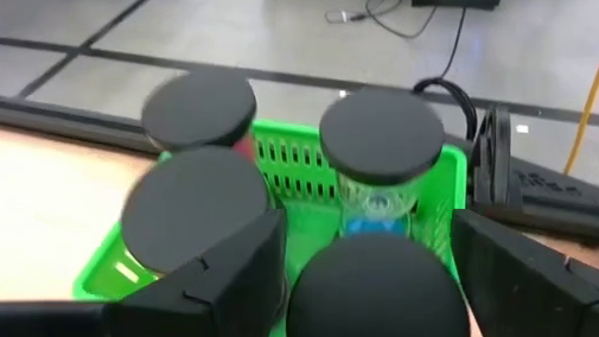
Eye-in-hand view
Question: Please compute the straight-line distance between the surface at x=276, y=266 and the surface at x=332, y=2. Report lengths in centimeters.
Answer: Straight line: 227.7cm.

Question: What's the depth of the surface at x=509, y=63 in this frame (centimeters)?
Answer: That's 161.7cm.

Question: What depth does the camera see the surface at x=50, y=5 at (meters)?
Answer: Depth: 2.444m.

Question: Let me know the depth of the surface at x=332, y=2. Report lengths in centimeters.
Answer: I'd estimate 214.9cm.

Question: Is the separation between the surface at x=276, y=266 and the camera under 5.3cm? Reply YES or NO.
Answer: NO

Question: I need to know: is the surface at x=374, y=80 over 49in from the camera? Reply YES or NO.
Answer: YES

